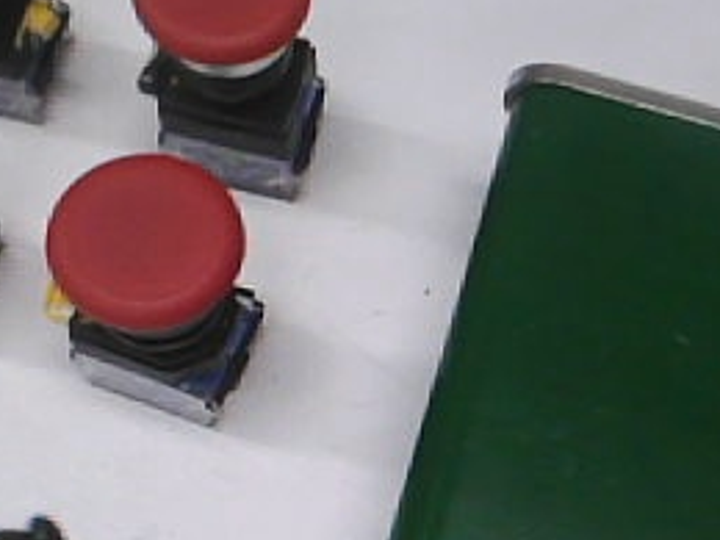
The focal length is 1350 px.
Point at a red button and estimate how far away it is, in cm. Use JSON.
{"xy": [145, 242], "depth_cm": 27.0}
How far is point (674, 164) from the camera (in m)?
0.296
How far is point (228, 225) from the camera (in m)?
0.274
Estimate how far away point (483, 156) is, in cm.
37.0
